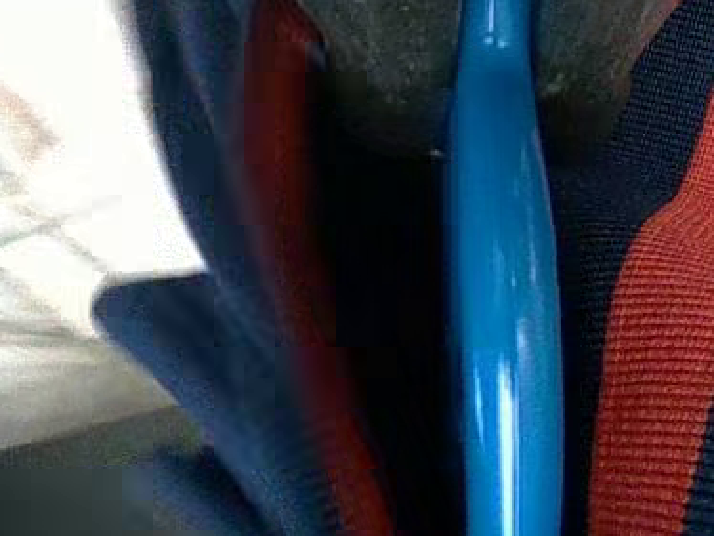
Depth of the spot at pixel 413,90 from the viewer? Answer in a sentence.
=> The camera is separated from the spot at pixel 413,90 by 7.2 cm.
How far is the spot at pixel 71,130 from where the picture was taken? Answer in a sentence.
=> The distance from the camera to the spot at pixel 71,130 is 96.6 cm.
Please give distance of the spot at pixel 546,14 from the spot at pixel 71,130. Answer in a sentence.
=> Taking depth into account, the spot at pixel 546,14 and the spot at pixel 71,130 are 98.3 cm apart.
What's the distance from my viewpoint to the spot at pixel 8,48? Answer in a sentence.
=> Along the camera's viewing axis, the spot at pixel 8,48 is 89.3 cm out.
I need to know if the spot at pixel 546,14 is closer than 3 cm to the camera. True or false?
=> false
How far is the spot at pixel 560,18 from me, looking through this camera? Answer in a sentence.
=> Measured from the camera, the spot at pixel 560,18 is 6.4 cm away.
